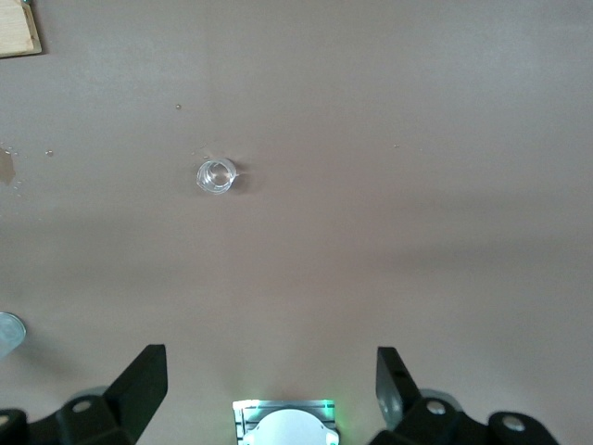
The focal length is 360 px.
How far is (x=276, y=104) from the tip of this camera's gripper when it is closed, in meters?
0.442

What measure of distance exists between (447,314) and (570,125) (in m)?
0.358

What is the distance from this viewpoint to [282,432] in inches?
25.95

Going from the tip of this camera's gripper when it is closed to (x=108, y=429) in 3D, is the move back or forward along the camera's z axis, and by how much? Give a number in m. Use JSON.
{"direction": "back", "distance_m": 0.075}

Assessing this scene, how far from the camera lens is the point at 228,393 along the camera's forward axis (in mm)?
694

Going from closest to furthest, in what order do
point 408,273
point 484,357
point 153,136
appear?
point 153,136 < point 408,273 < point 484,357

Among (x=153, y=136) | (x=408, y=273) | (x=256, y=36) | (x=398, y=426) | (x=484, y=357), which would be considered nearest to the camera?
(x=398, y=426)

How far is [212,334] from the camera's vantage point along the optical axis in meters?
0.654

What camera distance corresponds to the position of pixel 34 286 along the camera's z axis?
63.2 cm

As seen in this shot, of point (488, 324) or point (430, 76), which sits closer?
point (430, 76)

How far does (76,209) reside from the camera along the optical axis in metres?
0.588

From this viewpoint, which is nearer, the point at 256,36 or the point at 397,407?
the point at 397,407

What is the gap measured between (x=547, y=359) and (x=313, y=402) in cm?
44.6

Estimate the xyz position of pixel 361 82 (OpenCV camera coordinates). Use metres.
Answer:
(0.092, -0.209, 0.524)

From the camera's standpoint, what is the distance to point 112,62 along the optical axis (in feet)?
1.711

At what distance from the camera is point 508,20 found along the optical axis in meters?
0.499

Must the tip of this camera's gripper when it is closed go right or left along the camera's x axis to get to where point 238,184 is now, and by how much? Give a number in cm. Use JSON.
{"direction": "left", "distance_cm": 8.5}

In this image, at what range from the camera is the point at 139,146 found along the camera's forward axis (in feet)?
1.825

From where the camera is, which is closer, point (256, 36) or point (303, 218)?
point (256, 36)

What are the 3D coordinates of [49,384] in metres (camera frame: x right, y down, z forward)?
(-0.485, 0.312, 0.691)

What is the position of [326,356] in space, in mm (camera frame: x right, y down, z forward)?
(52, 246, 666)

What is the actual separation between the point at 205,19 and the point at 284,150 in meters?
0.214

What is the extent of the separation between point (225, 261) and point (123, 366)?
302mm

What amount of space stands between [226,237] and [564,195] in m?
0.552

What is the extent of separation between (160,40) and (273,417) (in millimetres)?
678

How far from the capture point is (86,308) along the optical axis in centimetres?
64.3

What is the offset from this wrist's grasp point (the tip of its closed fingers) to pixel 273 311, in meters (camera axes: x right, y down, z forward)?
(-0.034, 0.095, 0.475)
